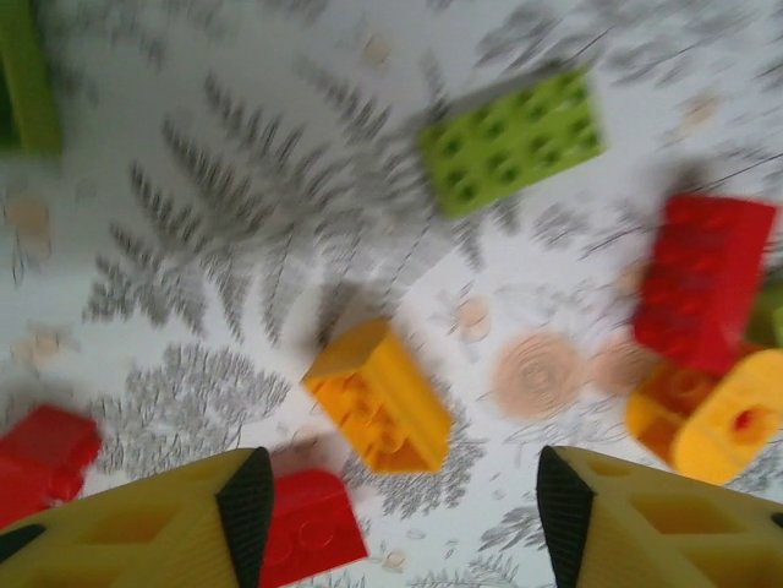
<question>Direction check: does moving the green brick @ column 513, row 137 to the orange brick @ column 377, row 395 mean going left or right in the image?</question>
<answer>left</answer>
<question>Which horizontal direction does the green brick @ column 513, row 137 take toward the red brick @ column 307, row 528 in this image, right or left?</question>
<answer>left</answer>
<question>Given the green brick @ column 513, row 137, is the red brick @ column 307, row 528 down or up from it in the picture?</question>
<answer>down</answer>
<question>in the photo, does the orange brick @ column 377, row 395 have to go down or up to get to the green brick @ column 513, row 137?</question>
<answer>up</answer>
